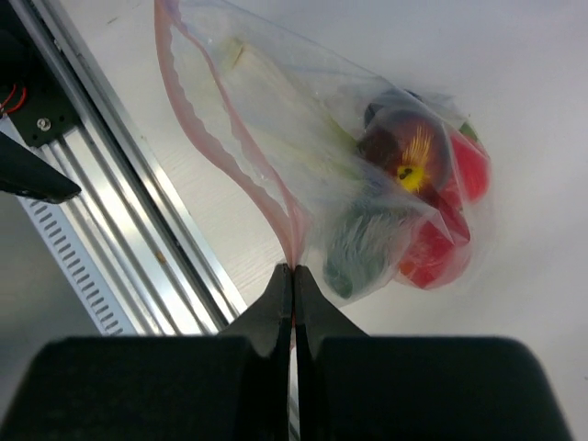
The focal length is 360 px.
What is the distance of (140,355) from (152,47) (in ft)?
1.52

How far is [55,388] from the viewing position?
0.03 meters

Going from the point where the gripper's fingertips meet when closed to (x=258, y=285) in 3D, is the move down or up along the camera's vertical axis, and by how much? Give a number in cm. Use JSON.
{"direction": "down", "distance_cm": 5.2}

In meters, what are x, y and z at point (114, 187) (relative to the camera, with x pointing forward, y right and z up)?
(0.424, -0.218, 0.043)

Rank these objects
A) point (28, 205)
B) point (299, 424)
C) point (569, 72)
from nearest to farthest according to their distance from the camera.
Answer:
point (299, 424)
point (569, 72)
point (28, 205)

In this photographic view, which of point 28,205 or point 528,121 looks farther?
point 28,205

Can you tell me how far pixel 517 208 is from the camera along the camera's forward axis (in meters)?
0.40

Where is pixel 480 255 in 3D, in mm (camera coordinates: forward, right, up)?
(406, 208, -36)

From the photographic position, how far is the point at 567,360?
407 millimetres

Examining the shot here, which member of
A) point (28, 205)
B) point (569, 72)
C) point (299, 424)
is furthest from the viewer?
point (28, 205)

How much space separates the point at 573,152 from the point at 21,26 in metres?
0.65

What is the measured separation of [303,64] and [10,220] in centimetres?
39.8

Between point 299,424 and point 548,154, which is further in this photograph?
point 548,154

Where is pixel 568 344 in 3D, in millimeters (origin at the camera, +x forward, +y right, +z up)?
(406, 309, -137)

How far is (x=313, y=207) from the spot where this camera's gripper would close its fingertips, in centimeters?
11.3

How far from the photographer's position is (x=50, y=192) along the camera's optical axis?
119 millimetres

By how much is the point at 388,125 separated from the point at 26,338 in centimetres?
48.9

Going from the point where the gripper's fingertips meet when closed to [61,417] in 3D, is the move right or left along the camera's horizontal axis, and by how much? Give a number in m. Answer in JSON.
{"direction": "left", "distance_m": 0.018}

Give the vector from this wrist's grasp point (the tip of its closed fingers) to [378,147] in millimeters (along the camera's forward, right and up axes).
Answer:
(146, 68, 83)

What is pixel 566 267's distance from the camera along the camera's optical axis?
40.1 centimetres

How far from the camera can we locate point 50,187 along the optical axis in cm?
11.9

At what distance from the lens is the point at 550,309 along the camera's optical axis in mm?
405

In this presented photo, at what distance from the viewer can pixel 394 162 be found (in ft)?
0.94

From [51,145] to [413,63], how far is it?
43.5 centimetres

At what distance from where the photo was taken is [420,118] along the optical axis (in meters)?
0.28

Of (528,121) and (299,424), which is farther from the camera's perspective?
(528,121)

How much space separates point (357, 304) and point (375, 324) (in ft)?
0.10
